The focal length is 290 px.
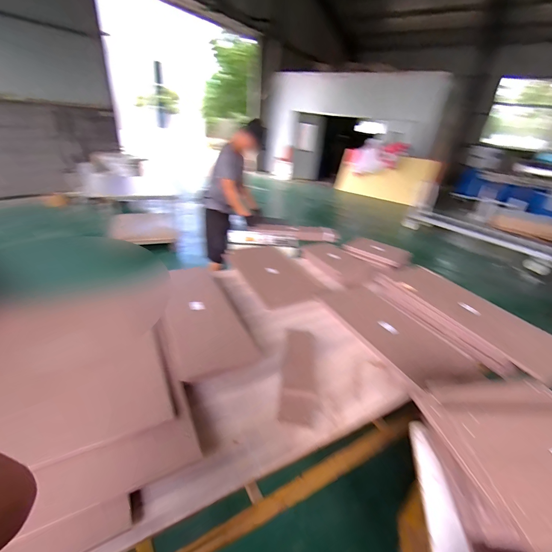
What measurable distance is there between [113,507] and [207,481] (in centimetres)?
21.4

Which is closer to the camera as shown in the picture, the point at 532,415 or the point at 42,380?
the point at 532,415

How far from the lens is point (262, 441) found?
87.4 centimetres

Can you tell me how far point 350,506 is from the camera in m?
1.30

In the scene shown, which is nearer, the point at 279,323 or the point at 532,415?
the point at 532,415

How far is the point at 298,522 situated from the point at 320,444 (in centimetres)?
71.5

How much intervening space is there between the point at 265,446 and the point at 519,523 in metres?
0.59

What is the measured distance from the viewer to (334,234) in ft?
7.76

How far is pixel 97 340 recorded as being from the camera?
1.62m

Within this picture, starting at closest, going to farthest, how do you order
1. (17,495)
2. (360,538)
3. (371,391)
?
(17,495), (371,391), (360,538)

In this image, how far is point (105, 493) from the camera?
0.68 meters

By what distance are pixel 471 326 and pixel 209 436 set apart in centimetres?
128.8

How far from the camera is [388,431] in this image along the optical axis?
4.216 feet

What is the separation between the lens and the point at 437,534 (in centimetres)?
76.8

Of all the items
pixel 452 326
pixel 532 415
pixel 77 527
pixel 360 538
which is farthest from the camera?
pixel 452 326

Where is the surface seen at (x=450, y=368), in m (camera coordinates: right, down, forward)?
(0.825, 0.435, 1.361)

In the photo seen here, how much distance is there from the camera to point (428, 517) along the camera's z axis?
81.0 cm

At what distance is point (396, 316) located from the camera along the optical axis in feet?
5.15

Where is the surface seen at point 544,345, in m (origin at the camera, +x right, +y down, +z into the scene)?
(1.100, 0.283, 1.180)

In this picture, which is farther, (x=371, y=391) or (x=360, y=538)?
(x=360, y=538)

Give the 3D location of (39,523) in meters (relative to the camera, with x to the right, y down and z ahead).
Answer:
(-0.496, 0.519, 0.604)

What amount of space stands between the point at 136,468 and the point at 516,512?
85.8 centimetres

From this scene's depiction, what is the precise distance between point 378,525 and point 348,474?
8.38 inches
